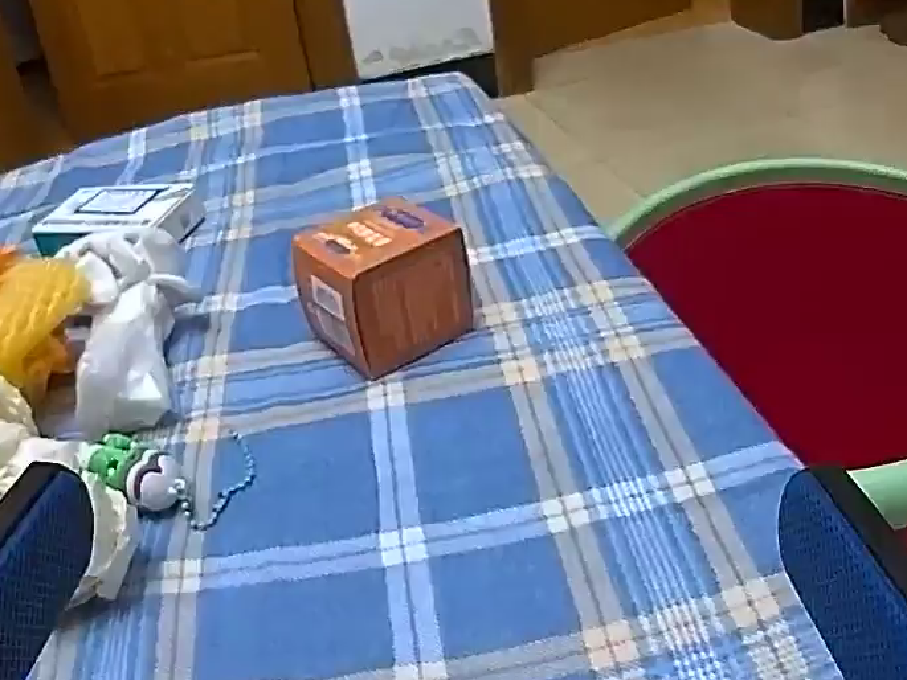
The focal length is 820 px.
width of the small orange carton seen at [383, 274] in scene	6.2 cm.
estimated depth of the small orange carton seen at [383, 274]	27.7 cm.
